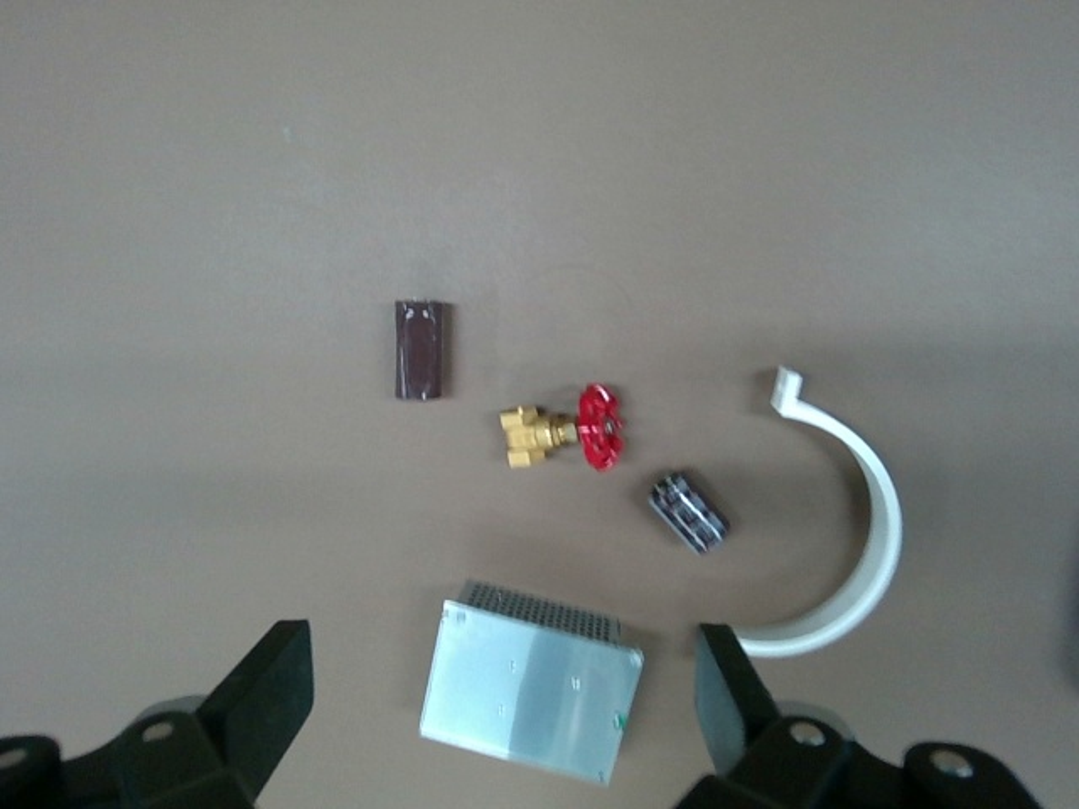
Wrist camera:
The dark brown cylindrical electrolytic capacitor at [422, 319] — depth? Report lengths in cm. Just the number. 40.2
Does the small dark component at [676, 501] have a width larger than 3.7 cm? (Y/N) N
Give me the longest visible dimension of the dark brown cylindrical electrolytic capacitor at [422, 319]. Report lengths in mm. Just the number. 62
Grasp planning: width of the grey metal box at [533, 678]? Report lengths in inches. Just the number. 5.1
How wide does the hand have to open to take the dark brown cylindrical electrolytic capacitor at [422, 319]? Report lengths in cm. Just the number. 2.8
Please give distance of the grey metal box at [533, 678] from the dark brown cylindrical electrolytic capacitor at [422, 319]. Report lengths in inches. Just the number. 9.3
